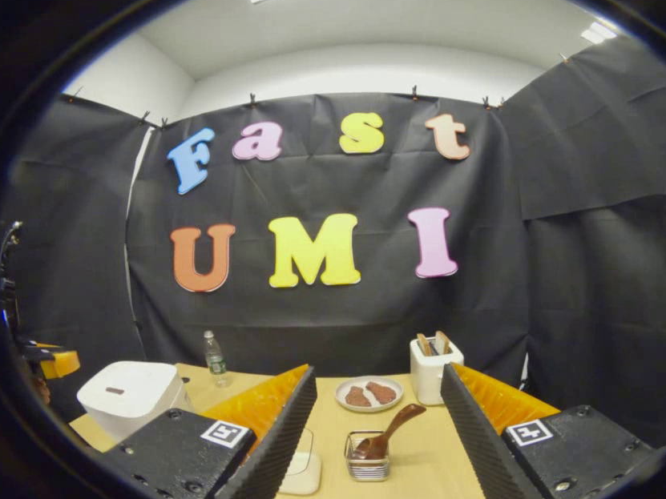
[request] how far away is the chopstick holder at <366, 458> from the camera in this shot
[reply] 281 mm
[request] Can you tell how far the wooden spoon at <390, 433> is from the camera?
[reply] 306 mm
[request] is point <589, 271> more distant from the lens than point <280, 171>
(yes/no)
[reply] No
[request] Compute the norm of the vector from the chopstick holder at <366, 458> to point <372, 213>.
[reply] 922 mm
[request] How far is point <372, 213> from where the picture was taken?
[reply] 1011 mm
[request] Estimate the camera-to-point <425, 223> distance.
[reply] 958 mm
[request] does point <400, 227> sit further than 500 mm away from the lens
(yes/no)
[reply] Yes
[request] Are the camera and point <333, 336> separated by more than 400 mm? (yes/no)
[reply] Yes
